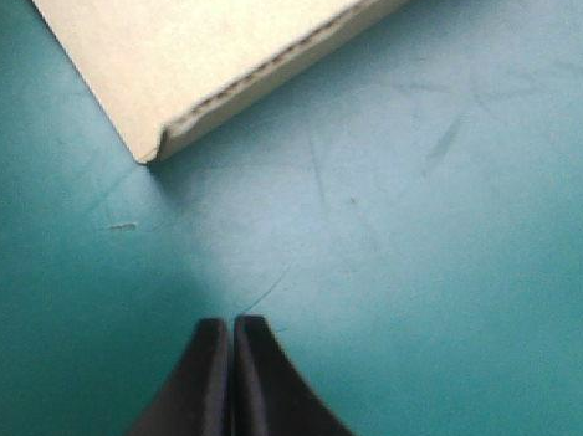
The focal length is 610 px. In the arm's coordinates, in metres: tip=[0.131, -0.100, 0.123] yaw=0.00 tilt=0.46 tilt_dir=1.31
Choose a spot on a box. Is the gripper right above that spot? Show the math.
Box: at (208, 35)
Going straight down, the gripper lands at: (208, 330)
Error right in the picture: about 0.002 m
Error up in the picture: about 0.084 m
Picture right, in the arm's axes = (cos(yaw), sin(yaw)) = (cos(0.00), sin(0.00)) = (1.000, 0.000)
Picture up, in the arm's axes = (-sin(yaw), cos(yaw)) = (0.000, 1.000)
Move = error right * picture right + error up * picture up = 0.002 * (1.000, 0.000) + 0.084 * (0.000, 1.000) = (0.002, 0.084) m
Goal = tip + move = (0.131, -0.100) + (0.002, 0.084) = (0.133, -0.016) m
Length of the move = sqrt(0.002^2 + 0.084^2) = 0.084 m
Lined up (within 0.02 m)? 0.084 >= 0.02, so no
